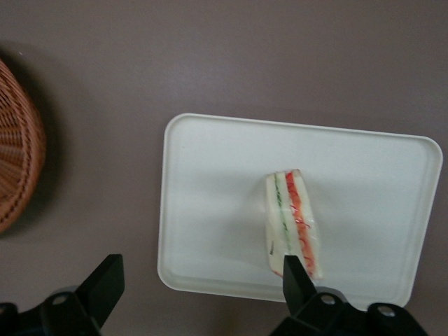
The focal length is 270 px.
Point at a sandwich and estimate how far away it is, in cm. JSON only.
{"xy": [294, 224], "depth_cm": 33.3}
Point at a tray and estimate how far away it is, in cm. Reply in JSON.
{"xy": [209, 182], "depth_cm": 39.2}
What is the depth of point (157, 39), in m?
0.36
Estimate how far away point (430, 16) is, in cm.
34.2
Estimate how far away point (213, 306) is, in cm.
42.7
